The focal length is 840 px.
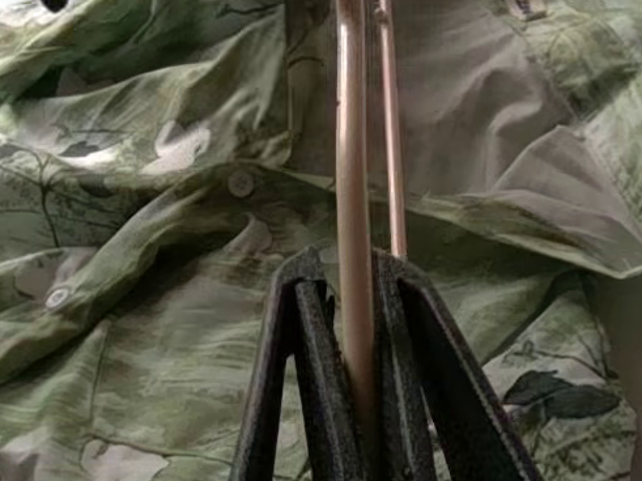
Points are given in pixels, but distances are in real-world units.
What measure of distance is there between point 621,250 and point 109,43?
33.0 centimetres

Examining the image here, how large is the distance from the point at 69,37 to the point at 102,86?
0.111 ft

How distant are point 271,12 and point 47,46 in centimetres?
13.3

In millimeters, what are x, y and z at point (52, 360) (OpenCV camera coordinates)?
(-121, 54, 367)

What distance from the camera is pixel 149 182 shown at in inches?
15.84

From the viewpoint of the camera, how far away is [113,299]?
376 mm

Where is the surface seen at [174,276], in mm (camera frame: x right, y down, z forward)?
(-67, 17, 376)

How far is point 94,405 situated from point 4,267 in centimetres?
10.4

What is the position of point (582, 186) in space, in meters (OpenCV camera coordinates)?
(0.099, -0.020, 0.326)

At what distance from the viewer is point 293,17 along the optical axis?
44.5 centimetres

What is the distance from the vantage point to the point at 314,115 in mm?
411

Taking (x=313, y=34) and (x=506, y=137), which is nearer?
(x=506, y=137)

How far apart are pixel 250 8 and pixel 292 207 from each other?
0.174m

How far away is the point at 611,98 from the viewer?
354 mm

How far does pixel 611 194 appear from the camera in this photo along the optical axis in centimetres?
32.1

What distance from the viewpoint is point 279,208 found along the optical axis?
37.8 centimetres

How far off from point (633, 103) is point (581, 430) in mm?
145

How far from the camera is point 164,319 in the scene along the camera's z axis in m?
0.364

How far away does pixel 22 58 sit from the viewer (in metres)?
0.495
